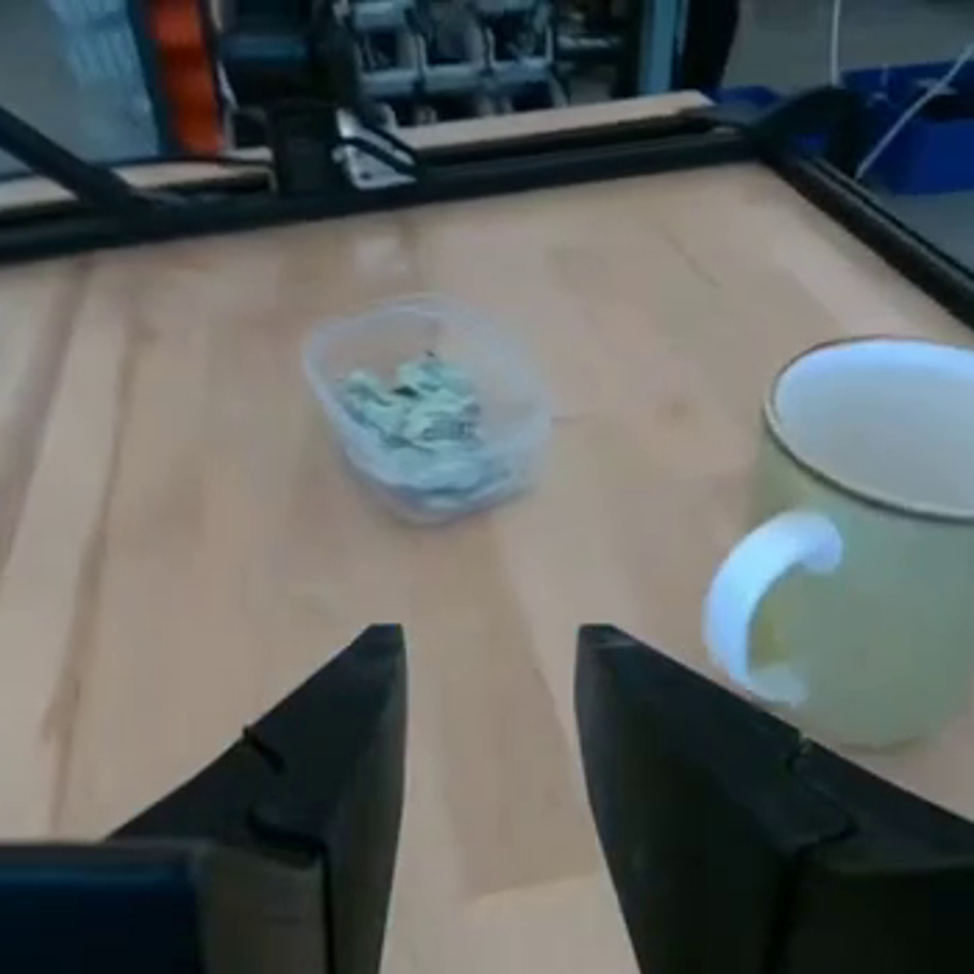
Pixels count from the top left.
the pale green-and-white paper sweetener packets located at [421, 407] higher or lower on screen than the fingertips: higher
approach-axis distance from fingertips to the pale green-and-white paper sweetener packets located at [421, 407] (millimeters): 377
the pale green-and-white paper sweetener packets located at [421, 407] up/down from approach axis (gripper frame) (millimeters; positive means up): -65
